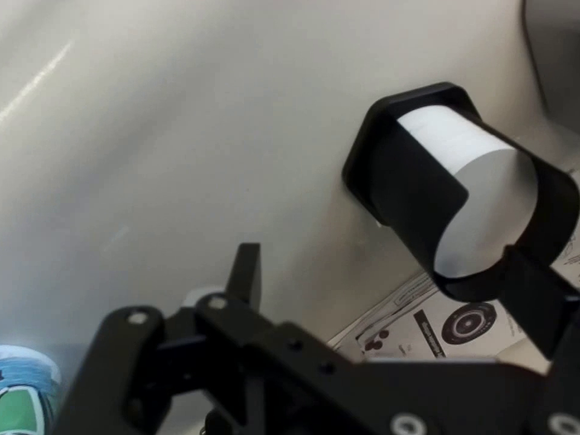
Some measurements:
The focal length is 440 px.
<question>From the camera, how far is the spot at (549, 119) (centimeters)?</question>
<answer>26.9 centimeters.</answer>
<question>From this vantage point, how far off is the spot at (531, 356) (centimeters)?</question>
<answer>39.6 centimeters.</answer>
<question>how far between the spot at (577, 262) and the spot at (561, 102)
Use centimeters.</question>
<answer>15.0 centimeters.</answer>
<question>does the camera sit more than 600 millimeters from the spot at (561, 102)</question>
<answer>Nope.</answer>
